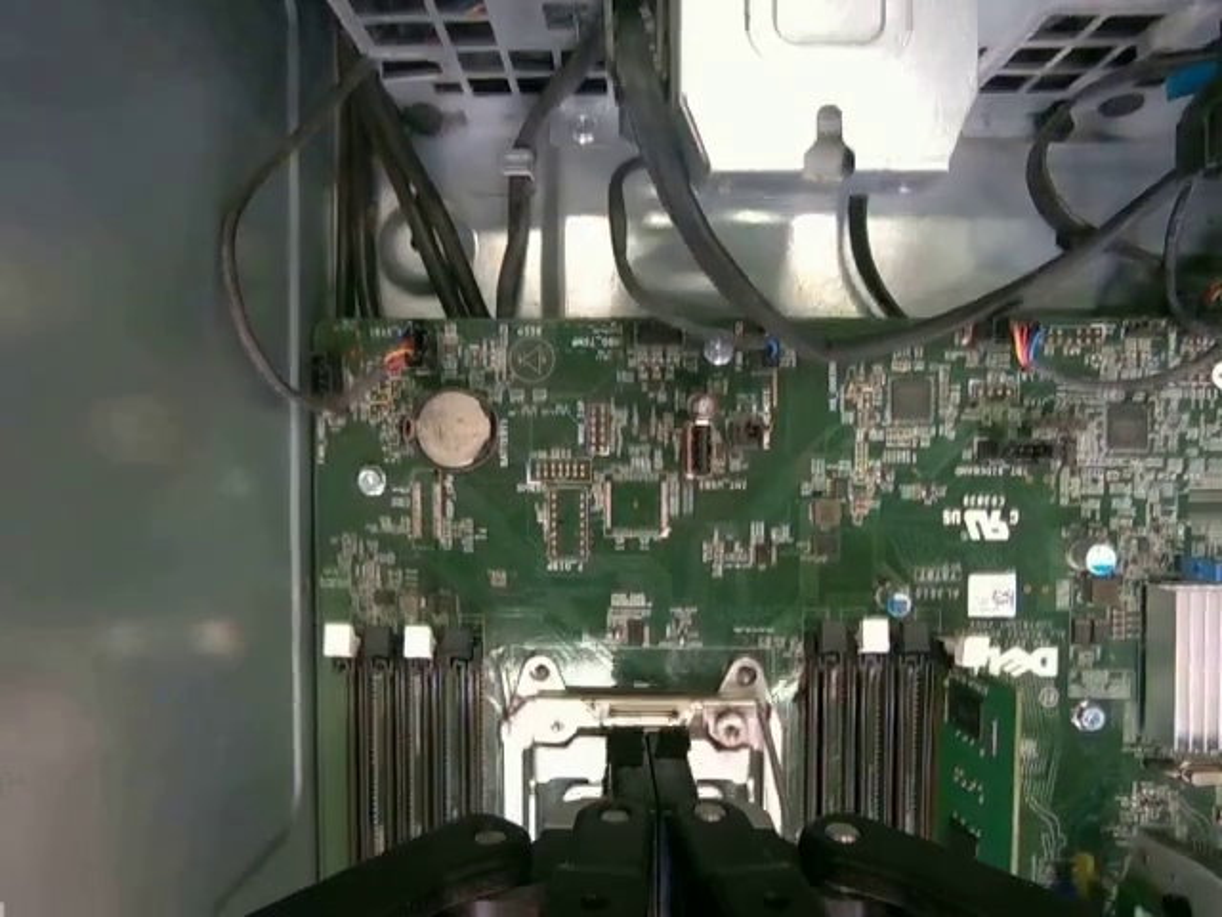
### I'm about to grab the coin battery. How wide is it? Measure in cm. A rough figure will do. Tell me briefly.
Probably around 2 cm.

### depth from camera for the coin battery
Measure in cm. A rough figure will do. Tell me briefly.
It's 20 cm away.

